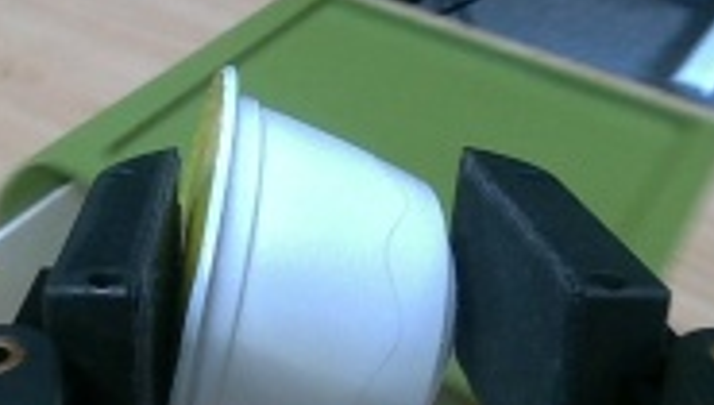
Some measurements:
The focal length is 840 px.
Prompt: Camera-wise, pixel (94, 125) or pixel (480, 268), which is closer?
Response: The closer one is pixel (480, 268).

Prompt: what depth is the green lid at pixel (495, 109) at
Response: That's 243 mm.

Prompt: between pixel (94, 90) and pixel (414, 283) which is further from camera
Response: Pixel (94, 90), by depth.

